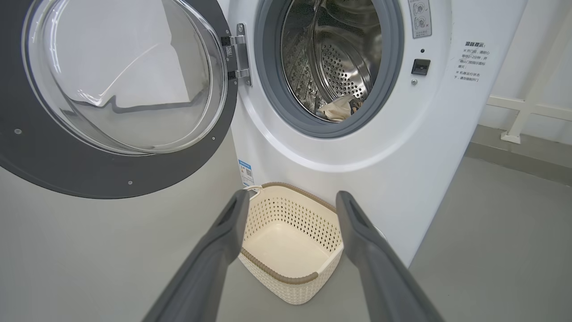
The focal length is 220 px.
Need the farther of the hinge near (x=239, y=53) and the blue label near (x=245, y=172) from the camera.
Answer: The blue label.
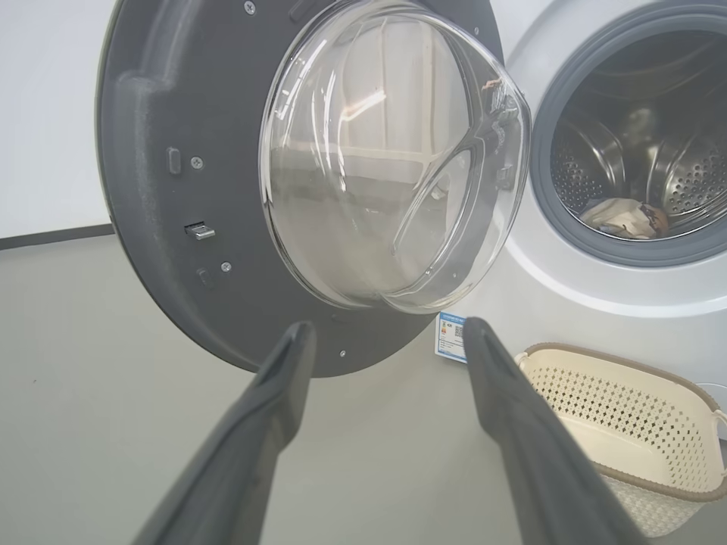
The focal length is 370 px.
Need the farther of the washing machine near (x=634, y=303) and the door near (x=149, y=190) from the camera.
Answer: The washing machine.
